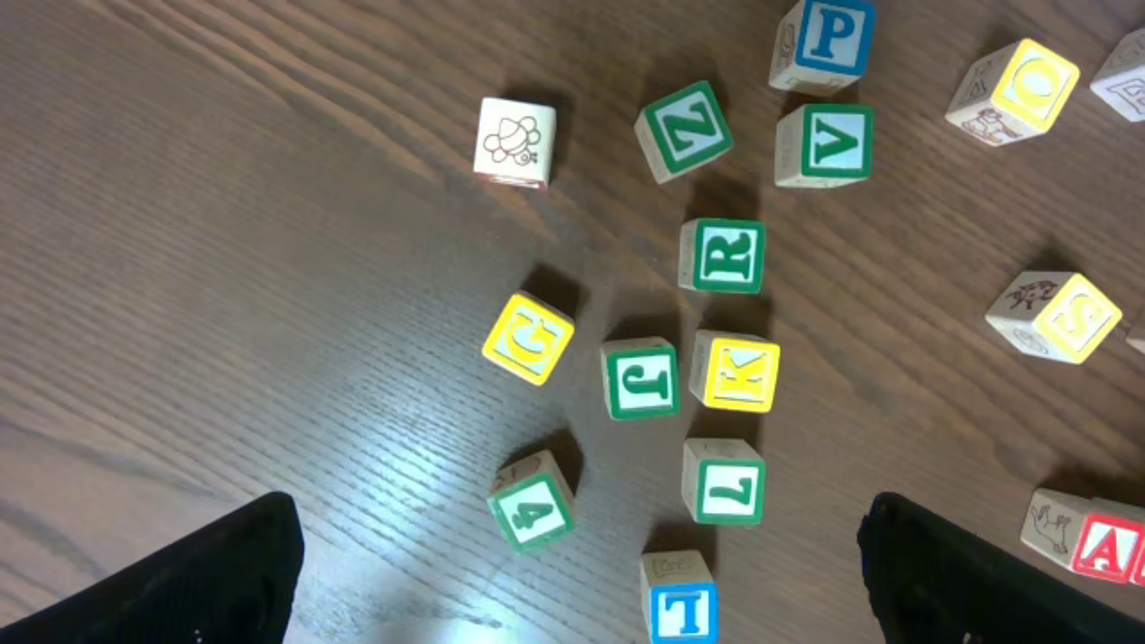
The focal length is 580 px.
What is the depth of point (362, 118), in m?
0.264
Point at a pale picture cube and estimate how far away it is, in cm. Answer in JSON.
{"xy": [1051, 313], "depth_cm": 24.9}
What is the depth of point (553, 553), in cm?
28.6
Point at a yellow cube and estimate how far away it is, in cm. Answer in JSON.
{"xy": [530, 333], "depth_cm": 24.5}
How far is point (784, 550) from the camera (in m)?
0.290
